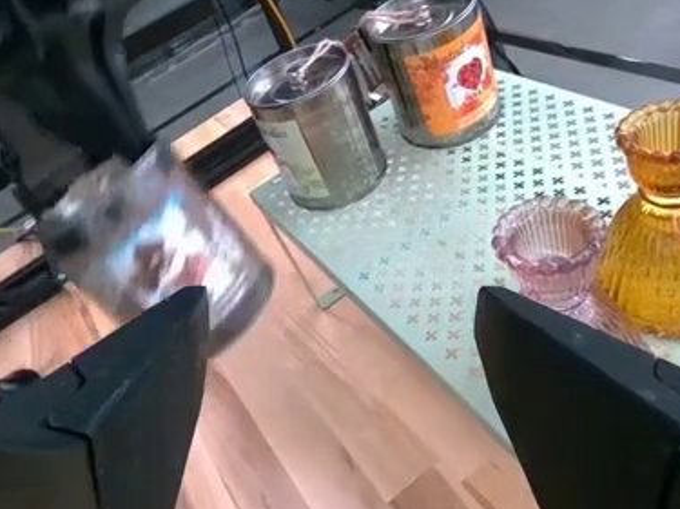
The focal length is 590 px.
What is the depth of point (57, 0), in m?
0.273
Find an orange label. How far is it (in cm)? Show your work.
Pixel: (450, 71)
Edge pixels: (416, 93), (492, 67)
Size in the image = √((492 − 416)² + (93 − 67)²) = 80 px
Actual size ≈ 5.4 cm
Depth = focal length × actual size / size in the image = 590 × 5.4 / 80 = 39.8 cm
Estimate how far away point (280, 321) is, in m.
0.546
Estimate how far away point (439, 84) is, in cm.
38.8
